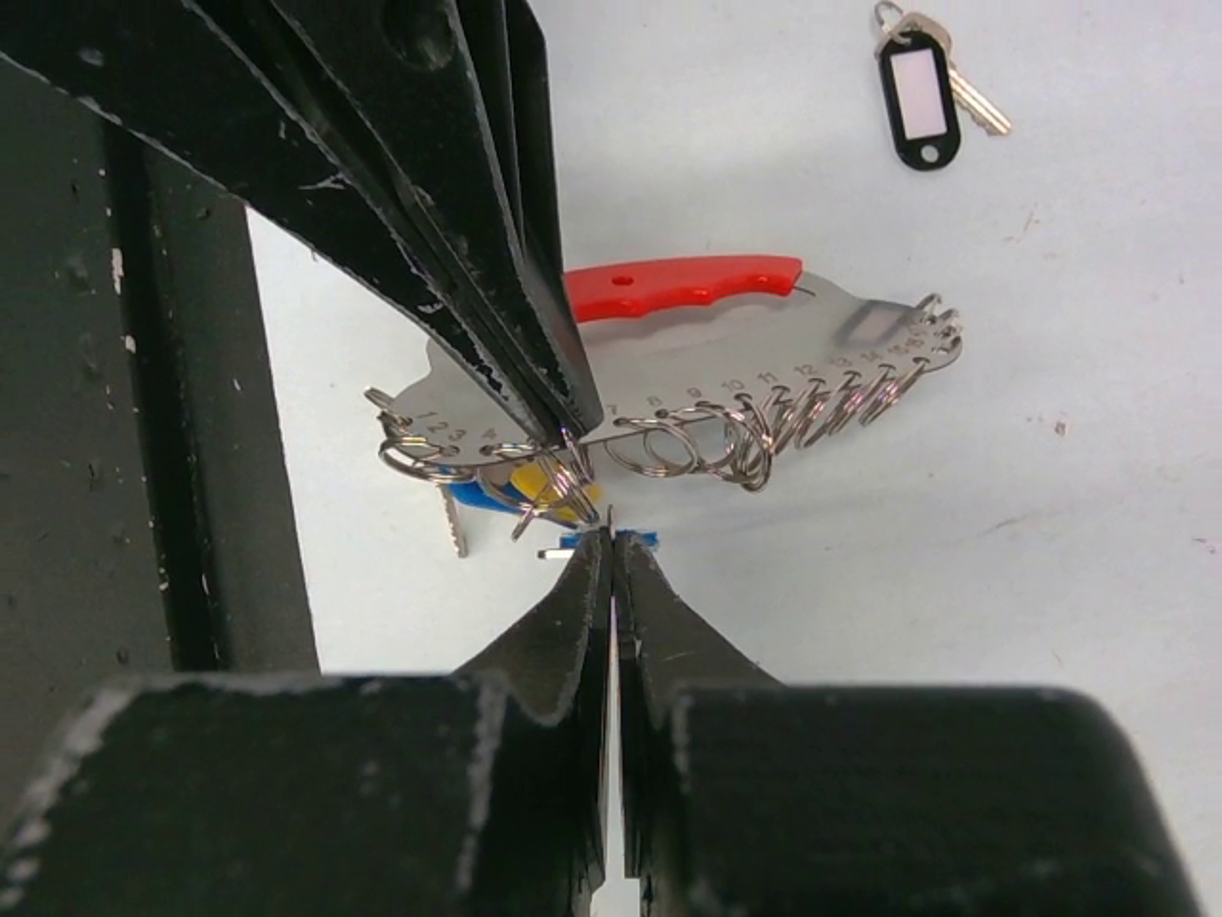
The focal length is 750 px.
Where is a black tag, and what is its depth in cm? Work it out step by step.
Pixel: (913, 67)
Edge pixels: (886, 106), (952, 95)
Span in pixels = √((952 − 886)² + (106 − 95)²) = 67 px
Real span ≈ 2.3 cm
Depth = focal length × real span ÷ span in pixels = 750 × 2.3 ÷ 67 = 25.7 cm
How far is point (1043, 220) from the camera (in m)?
0.249
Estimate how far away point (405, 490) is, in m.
0.237
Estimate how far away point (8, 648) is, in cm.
22.6
